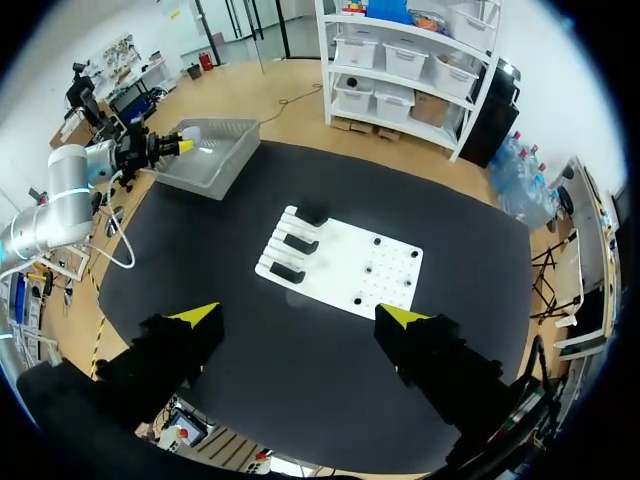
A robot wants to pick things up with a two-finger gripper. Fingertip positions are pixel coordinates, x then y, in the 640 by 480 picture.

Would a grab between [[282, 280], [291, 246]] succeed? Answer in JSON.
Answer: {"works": false, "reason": "blocked"}

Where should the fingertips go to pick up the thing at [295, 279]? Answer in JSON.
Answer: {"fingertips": [[284, 285], [293, 265]]}

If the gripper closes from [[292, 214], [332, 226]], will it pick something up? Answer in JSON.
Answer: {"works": true}

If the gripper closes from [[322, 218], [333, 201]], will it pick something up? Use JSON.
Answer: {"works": false, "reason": "finger_hits_object"}

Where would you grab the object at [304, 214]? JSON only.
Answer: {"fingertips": [[307, 229], [317, 211]]}

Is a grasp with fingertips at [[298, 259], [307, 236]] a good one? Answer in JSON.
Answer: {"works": true}

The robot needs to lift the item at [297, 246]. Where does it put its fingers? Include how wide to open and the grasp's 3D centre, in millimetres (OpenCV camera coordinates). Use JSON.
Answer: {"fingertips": [[297, 257], [305, 237]], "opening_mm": 41, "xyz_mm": [-10, 26, 393]}

